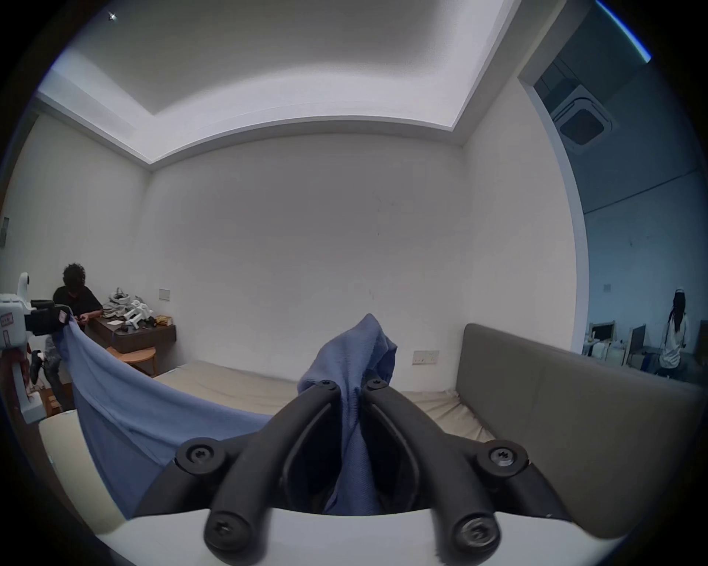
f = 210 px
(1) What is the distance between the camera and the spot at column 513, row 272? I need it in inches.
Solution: It's roughly 33.9 in from the lens.
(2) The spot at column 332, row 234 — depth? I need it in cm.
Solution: The spot at column 332, row 234 sits about 134.1 cm away.
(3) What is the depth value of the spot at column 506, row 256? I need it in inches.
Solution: Roughly 36.2 in.
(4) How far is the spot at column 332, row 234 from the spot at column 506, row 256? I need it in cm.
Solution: Straight line: 106.0 cm.
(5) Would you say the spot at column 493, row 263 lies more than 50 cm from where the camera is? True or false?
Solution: True.
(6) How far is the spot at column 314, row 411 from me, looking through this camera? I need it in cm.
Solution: Around 7.0 cm.
